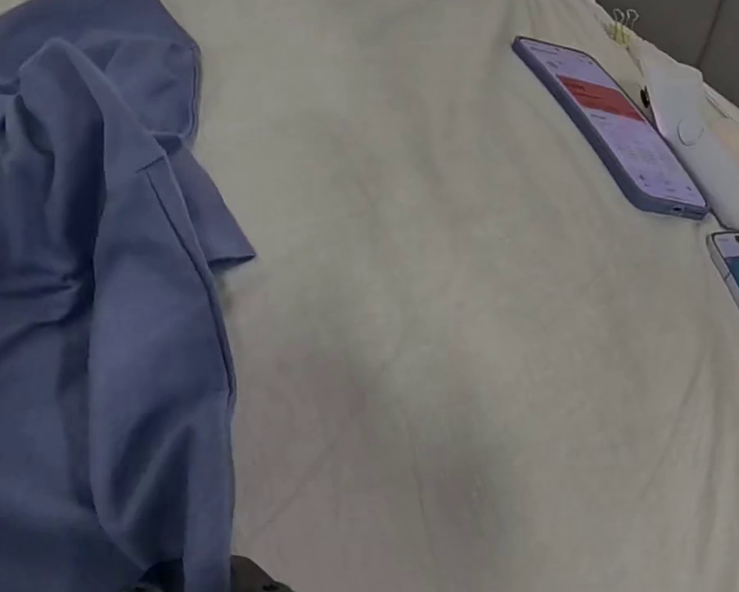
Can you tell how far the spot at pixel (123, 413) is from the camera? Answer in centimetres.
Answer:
10.9
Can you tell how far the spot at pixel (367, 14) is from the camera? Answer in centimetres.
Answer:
30.9
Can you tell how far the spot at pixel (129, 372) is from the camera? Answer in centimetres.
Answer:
11.6
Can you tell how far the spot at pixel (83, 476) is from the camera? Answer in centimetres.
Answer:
10.6
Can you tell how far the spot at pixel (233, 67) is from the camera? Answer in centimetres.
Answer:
24.1
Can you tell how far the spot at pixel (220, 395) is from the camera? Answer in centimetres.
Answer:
12.6
